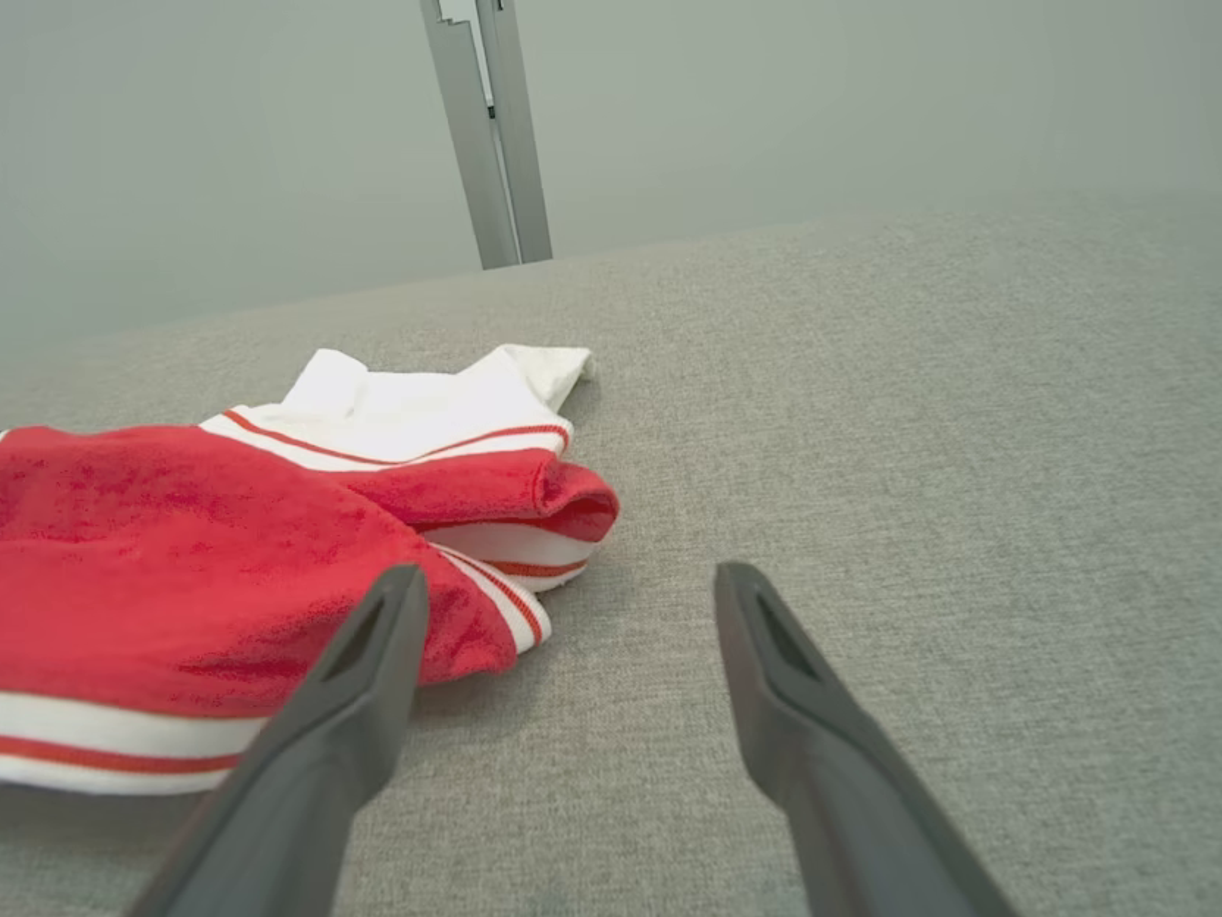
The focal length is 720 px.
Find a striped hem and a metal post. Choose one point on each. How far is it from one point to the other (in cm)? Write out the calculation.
Striped hem: at (27, 729), depth ≈ 14.9 cm
Metal post: at (479, 135), depth ≈ 63.0 cm
Gap in the image plane ≈ 38.7 cm
Depth gap = 63.0 − 14.9 = 48.1 cm
Straight-line distance = √(gap in the image plane² + depth gap²) = √(38.7² + 48.1²) = 61.7 cm
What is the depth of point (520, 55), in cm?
59.0
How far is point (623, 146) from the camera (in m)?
0.63
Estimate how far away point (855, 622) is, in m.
0.19
